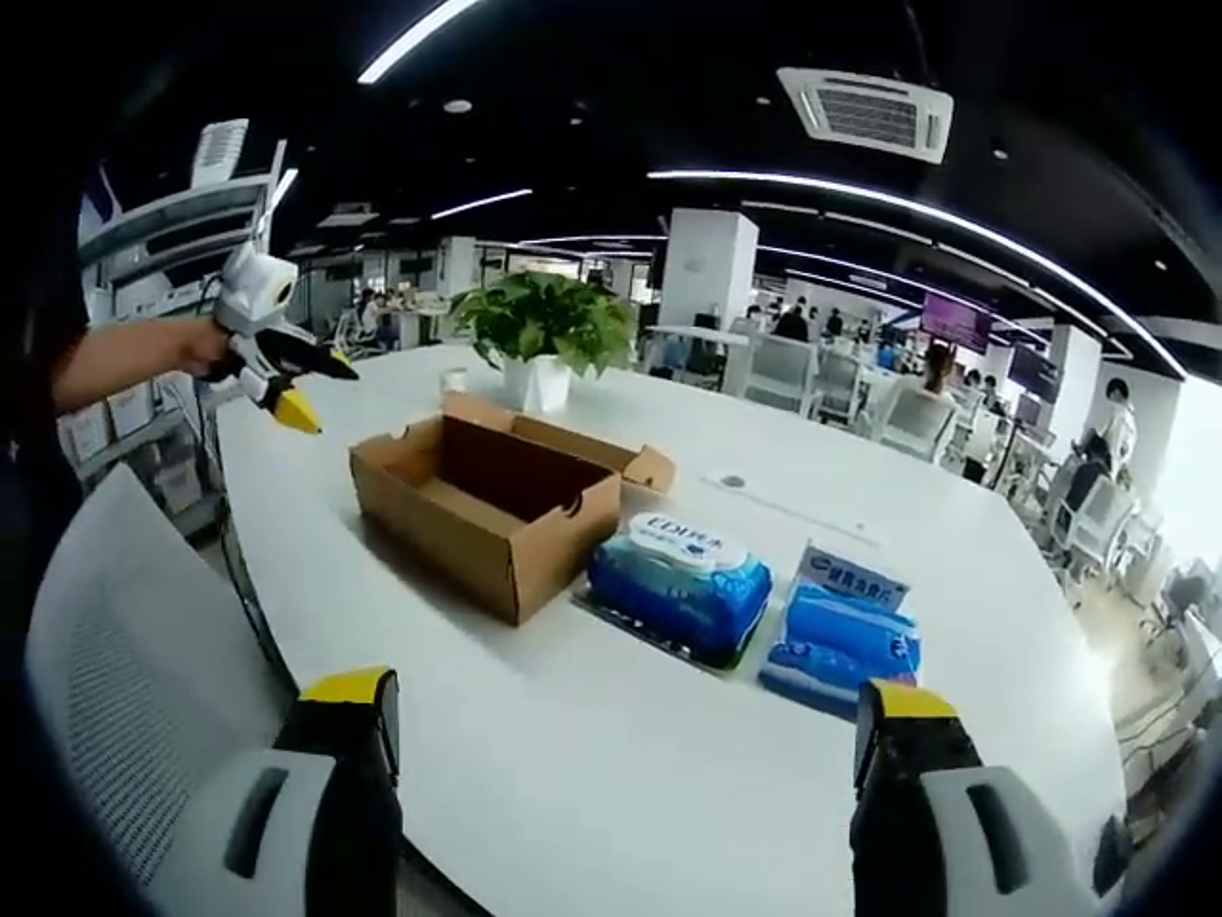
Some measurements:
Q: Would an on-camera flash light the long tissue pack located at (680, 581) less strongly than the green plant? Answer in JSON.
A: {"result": "no"}
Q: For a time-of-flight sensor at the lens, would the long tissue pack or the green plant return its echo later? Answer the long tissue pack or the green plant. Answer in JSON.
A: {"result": "the green plant"}
